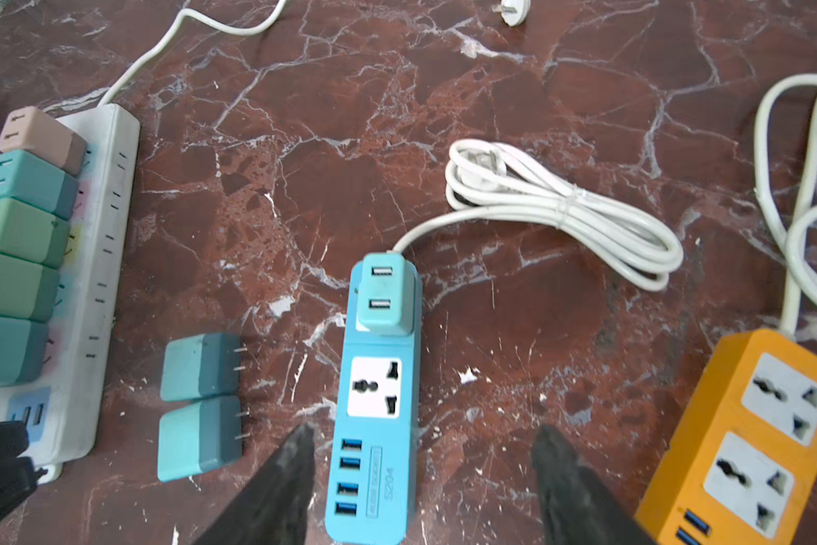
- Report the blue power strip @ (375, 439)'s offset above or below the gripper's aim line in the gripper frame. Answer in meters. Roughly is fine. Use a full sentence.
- The TCP, moving up or down in the gripper's frame to center on the blue power strip @ (375, 439), needs to go 0.11 meters down.
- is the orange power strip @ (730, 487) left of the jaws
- no
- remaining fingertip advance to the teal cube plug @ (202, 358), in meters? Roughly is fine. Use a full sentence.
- Depth-wise, along the approach, the teal cube plug @ (202, 358) lies in front of the fingers by 0.13 meters.
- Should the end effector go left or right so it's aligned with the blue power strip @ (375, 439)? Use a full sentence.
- In the photo, the blue power strip @ (375, 439) is found to the left of the gripper.
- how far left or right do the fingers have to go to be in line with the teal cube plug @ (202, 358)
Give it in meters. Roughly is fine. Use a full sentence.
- Lining my fingers up with the teal cube plug @ (202, 358) takes a sideways move of 0.16 meters left.
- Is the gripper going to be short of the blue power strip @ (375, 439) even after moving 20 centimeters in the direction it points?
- no
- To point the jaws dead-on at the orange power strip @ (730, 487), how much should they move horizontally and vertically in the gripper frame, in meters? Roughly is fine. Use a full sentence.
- Aligning the claw with the orange power strip @ (730, 487) in the gripper's own frame takes 0.17 meters right and 0.11 meters down.
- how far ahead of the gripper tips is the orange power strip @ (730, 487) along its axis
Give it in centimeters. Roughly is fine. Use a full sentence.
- Counting only the direction the gripper points, the orange power strip @ (730, 487) is ahead of the jaw tips by 5 centimeters.
